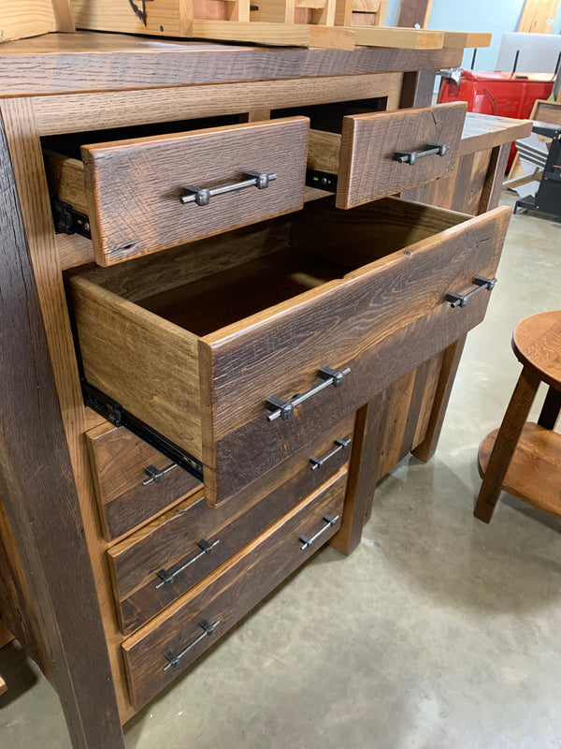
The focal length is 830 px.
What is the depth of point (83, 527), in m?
1.759
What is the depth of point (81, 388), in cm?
165.8
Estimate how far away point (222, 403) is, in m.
1.422
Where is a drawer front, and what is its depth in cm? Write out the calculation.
Position in the image: (343, 333)
Edges: (206, 460), (509, 210)
Size in the image = √((509 − 206)² + (460 − 210)²) = 393 px
Real size ≈ 78.5 cm
Distance from the camera = focal length × real size ÷ size in the image = 830 × 78.5 ÷ 393 = 165.8 cm
